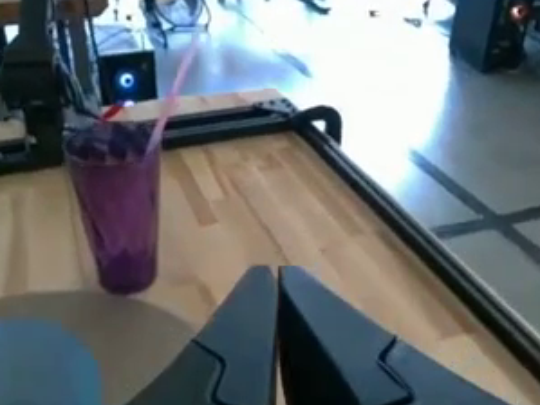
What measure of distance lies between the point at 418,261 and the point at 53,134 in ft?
1.643

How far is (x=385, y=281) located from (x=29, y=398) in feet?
1.173

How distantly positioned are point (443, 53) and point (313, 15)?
1.138m

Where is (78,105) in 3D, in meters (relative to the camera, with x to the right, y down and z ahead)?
(-0.263, -0.133, 0.789)

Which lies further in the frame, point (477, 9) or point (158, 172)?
point (477, 9)

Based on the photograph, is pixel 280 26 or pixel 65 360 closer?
pixel 65 360

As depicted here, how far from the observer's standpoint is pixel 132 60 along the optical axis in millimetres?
2363

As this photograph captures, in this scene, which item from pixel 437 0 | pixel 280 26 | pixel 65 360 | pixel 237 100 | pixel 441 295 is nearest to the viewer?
pixel 65 360

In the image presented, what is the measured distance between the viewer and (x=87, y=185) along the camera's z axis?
0.517 metres

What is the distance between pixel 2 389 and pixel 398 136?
2545 mm

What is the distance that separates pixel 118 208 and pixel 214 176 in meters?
0.271

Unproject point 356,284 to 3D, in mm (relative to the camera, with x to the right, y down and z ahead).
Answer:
(87, 84, 610)

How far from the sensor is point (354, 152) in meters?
2.657

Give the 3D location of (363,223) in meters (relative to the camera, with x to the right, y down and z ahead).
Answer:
(0.109, 0.024, 0.703)

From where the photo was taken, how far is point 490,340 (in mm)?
549

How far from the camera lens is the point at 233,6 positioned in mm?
4720

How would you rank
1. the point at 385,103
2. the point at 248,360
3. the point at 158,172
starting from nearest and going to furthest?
1. the point at 248,360
2. the point at 158,172
3. the point at 385,103

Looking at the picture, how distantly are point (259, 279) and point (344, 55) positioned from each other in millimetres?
3823

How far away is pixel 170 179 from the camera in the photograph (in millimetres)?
778

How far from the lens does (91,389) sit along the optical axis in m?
0.423

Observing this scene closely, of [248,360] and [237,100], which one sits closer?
[248,360]

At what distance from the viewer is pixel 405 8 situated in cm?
447.5

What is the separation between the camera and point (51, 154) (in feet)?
2.605
